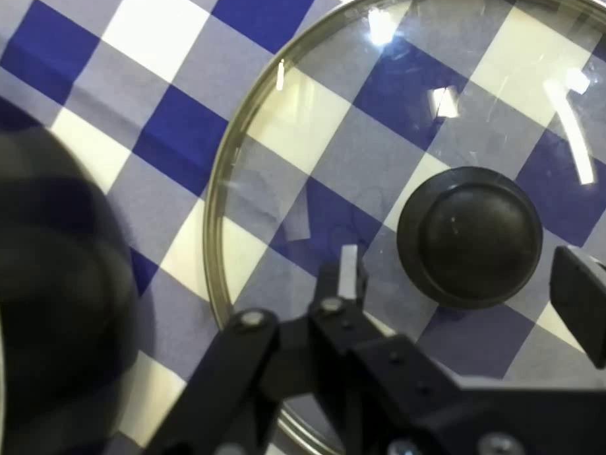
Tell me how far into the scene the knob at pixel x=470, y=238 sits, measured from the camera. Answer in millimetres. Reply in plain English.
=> The knob at pixel x=470, y=238 has a depth from the camera of 182 mm.
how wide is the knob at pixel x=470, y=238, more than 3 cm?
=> Yes
